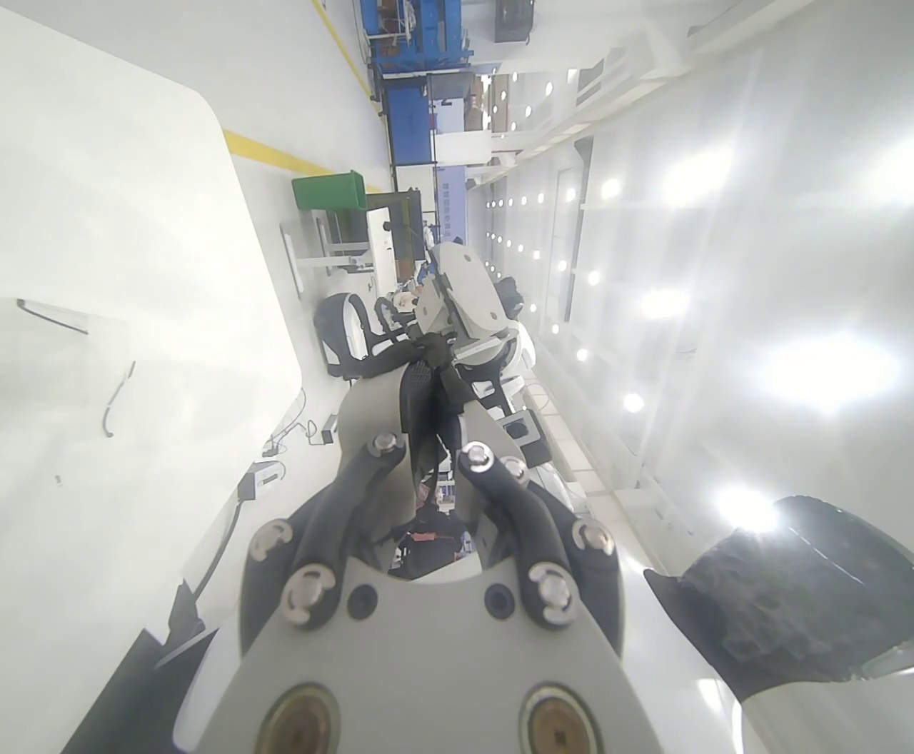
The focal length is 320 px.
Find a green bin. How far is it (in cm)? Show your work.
Pixel: (322, 192)
Endpoints: (295, 199), (364, 189)
Apparent span = sqrt((364 - 295)**2 + (199 - 189)**2) = 70 px
Physical span ~ 50.5 cm
Distance = focal length * physical span / apparent span = 320 * 50.5 / 70 = 230.9 cm
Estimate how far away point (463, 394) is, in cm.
11.2
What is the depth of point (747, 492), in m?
3.603
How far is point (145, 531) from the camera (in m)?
0.388
